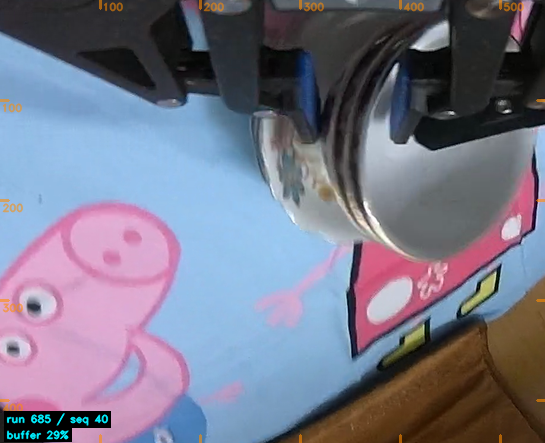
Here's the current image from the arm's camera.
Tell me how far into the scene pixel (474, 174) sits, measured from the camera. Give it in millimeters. 151 millimetres
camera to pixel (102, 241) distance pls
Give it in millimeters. 189 millimetres
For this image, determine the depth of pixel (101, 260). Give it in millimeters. 192 millimetres
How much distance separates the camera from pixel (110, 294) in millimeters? 202 millimetres
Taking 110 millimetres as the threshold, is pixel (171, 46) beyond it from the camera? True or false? False
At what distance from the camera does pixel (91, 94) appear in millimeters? 160 millimetres
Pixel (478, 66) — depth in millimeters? 70 millimetres
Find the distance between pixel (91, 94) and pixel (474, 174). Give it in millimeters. 150 millimetres
